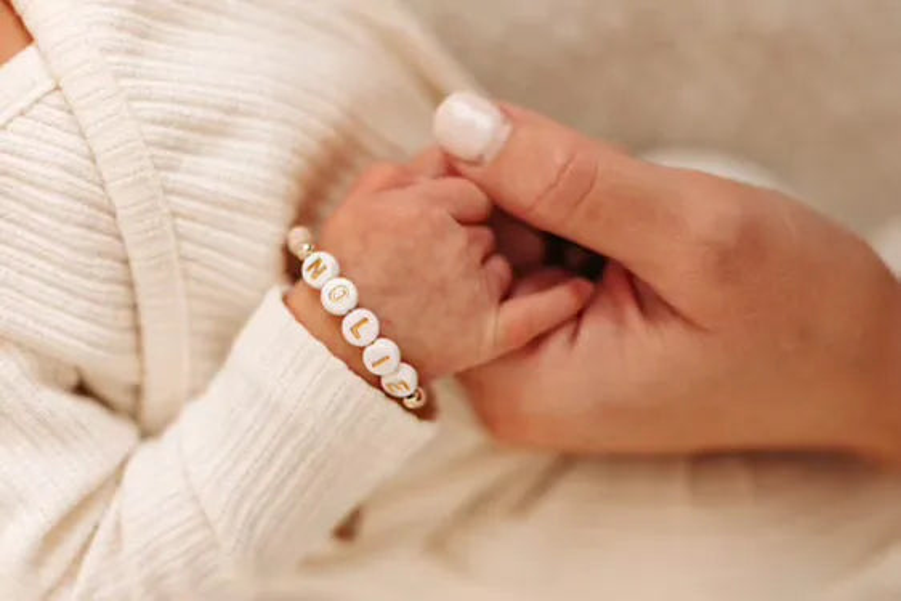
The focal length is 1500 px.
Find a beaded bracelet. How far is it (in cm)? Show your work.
Pixel: (356, 321)
Edges: (290, 229), (419, 407)
Apparent size = √((419 - 290)² + (407 - 229)²) = 220 px
Real size ≈ 4.0 cm
Depth = focal length · real size / apparent size = 1500 · 4.0 / 220 = 27.3 cm
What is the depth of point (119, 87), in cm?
27.0
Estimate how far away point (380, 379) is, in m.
0.280
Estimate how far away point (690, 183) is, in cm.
27.6
